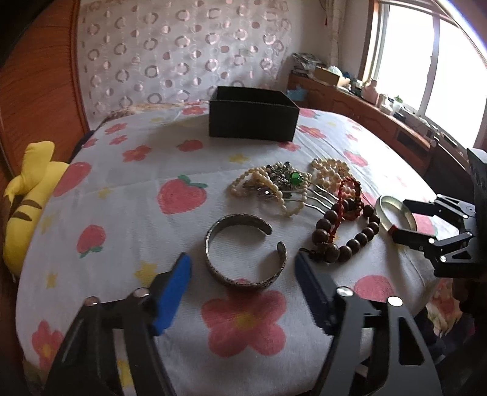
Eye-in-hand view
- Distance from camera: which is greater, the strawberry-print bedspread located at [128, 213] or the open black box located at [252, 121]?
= open black box
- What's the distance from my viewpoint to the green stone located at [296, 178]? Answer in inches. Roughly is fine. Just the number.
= 7
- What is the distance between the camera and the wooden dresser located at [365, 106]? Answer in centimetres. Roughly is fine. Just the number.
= 110
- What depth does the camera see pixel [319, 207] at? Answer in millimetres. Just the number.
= 177
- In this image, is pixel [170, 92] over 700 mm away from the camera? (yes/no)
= yes
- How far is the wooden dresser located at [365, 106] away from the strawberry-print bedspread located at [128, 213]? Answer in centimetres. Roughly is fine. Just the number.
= 166
